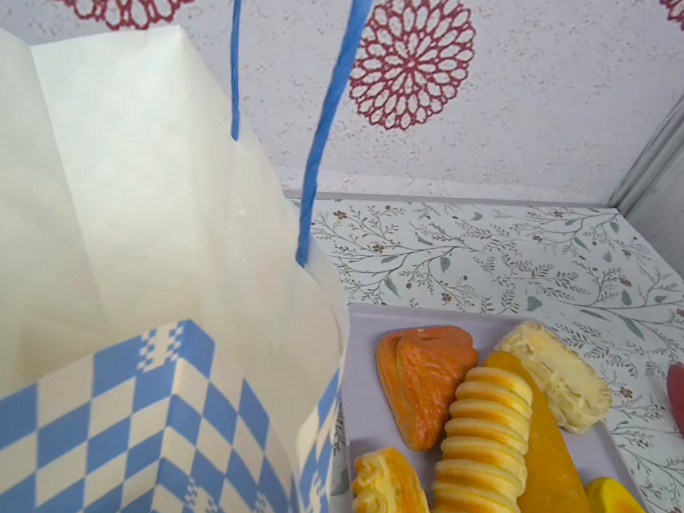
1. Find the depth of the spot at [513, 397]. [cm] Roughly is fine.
37
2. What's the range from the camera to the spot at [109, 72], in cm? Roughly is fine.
23
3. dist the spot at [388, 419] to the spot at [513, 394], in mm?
115
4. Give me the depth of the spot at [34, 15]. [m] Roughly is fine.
0.48
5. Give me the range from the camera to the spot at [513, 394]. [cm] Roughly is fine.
37
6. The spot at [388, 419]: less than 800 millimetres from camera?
Yep
